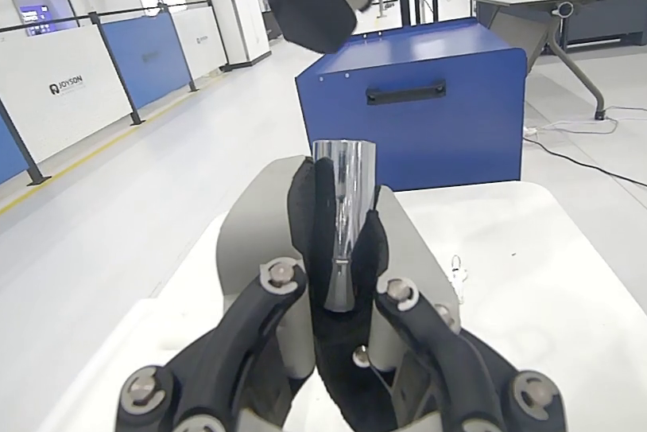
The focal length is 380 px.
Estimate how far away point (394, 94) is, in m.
0.68
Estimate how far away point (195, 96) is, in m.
4.92
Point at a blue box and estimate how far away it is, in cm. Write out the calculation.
Location: (439, 95)
Endpoints: (303, 116), (523, 96)
Size in pixels = √((523 - 303)² + (116 - 96)²) = 221 px
Actual size ≈ 39.9 cm
Depth = focal length · actual size / size in pixels = 380 · 39.9 / 221 = 68.6 cm
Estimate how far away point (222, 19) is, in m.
6.00
